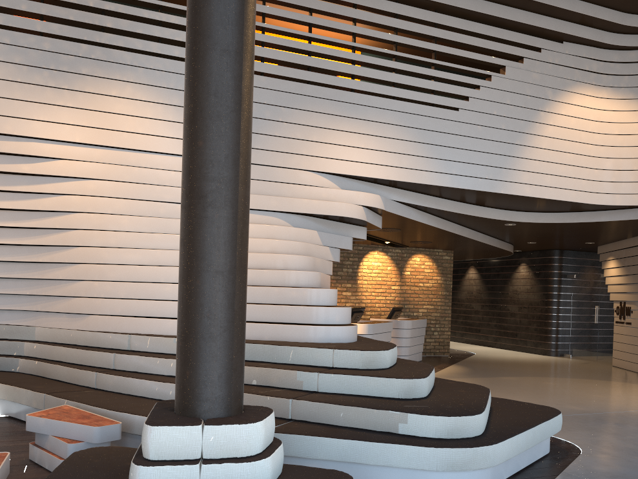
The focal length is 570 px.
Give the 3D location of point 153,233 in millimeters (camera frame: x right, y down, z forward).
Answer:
(-1793, -59, 6199)

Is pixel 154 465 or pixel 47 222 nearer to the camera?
pixel 154 465

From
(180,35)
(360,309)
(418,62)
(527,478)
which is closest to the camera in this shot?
(527,478)

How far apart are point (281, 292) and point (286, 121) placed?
2.34 metres

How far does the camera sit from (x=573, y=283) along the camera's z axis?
46.6ft

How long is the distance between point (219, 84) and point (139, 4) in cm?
422

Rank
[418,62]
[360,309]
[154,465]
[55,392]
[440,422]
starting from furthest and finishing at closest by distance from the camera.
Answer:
[360,309] > [418,62] > [55,392] > [440,422] > [154,465]

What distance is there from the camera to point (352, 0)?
7526 mm

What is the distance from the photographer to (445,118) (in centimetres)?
788

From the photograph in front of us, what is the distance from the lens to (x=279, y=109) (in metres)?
7.00

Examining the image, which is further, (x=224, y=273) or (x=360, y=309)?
(x=360, y=309)

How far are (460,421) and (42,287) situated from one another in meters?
4.72

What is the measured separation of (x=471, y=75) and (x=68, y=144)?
7.97 meters

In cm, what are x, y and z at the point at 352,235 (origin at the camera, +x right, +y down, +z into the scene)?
(46, -5, 780)

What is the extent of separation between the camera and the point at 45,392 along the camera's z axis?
5234 millimetres

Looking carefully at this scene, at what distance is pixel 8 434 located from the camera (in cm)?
506

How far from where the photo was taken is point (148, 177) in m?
6.36

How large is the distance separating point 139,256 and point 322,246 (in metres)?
2.19

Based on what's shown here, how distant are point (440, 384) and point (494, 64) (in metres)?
5.06

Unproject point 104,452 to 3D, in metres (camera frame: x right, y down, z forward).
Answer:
(-1.32, 1.31, 3.39)

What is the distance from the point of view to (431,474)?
3.79 m

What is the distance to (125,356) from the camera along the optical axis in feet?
18.0

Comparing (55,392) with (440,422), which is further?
(55,392)
